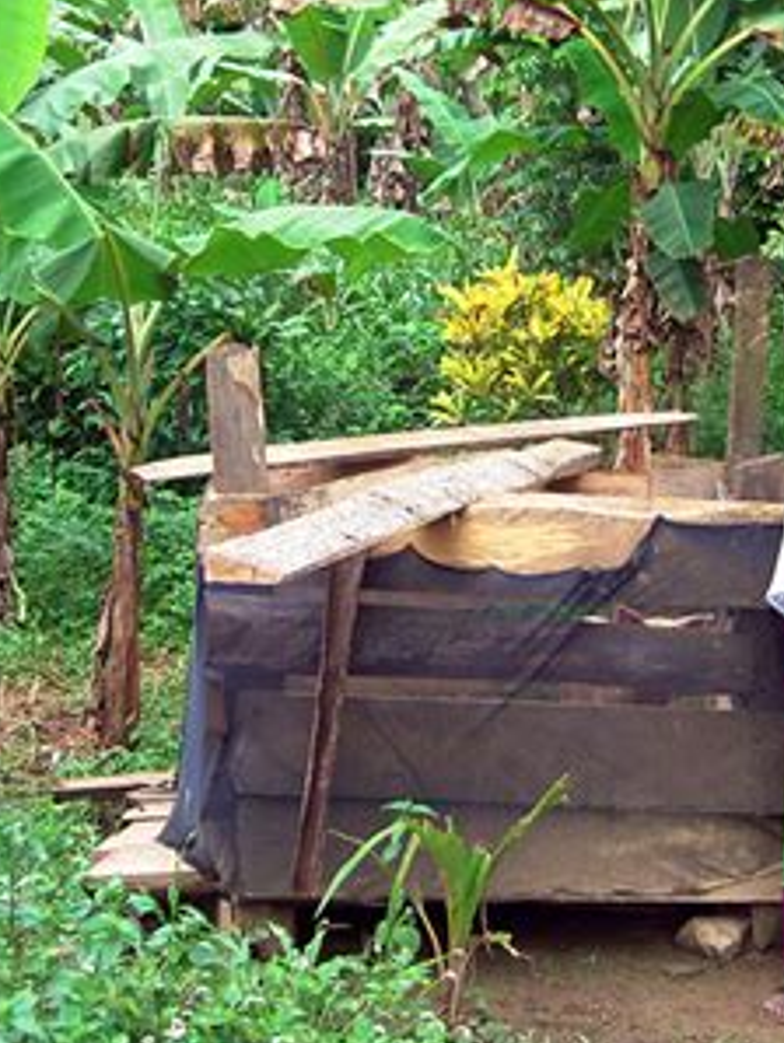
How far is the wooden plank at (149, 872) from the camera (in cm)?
527.7
